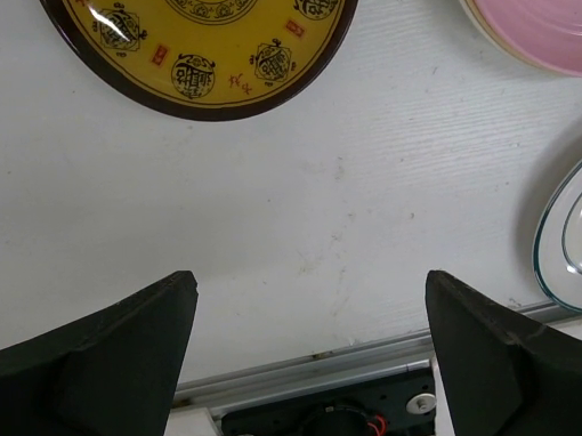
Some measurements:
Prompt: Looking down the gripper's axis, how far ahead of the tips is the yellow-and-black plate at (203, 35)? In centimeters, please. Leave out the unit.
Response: 14.1

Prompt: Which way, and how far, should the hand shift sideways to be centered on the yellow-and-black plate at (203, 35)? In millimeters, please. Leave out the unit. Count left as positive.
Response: 56

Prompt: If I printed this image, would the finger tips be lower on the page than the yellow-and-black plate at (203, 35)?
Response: yes

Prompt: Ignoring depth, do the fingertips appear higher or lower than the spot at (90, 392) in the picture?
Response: higher

